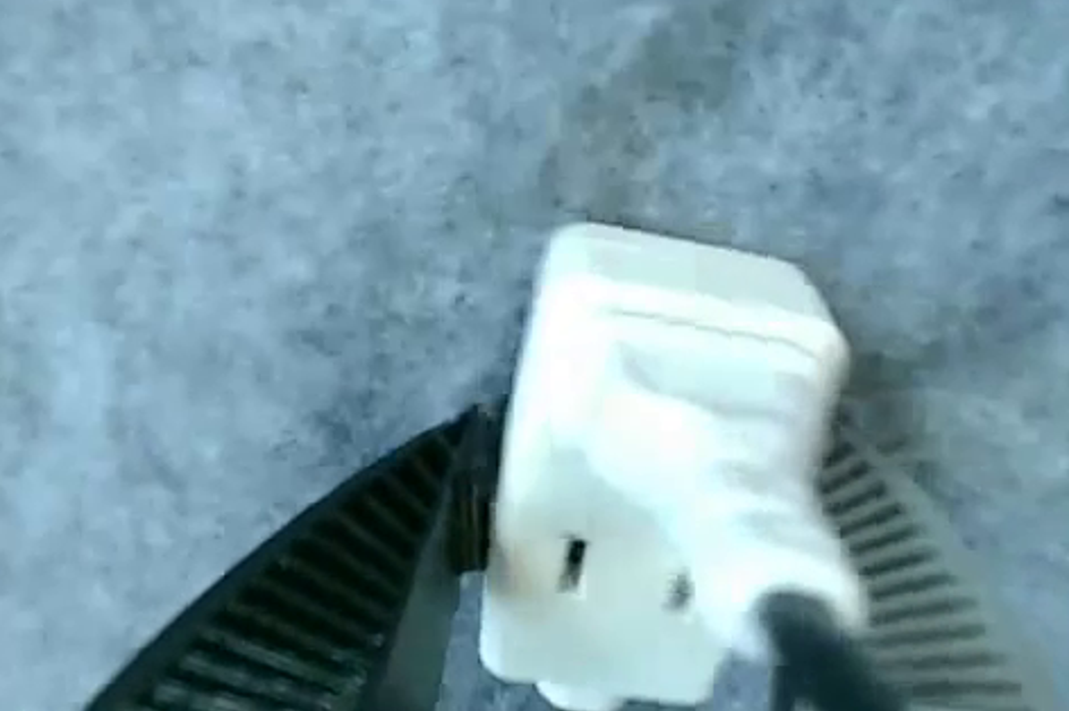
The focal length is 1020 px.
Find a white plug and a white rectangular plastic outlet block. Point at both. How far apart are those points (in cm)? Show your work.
White plug: pixel (678, 381), depth: about 9.9 cm
White rectangular plastic outlet block: pixel (587, 619), depth: about 11.5 cm
Gap across the image: about 2.9 cm
Depth gap = 11.5 - 9.9 = 1.6 cm
Total distance = sqrt(gap across the image^2 + depth gap^2) = sqrt(2.9^2 + 1.6^2) = 3.3 cm
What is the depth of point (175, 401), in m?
0.131
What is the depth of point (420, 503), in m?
0.112
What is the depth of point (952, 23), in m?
0.098
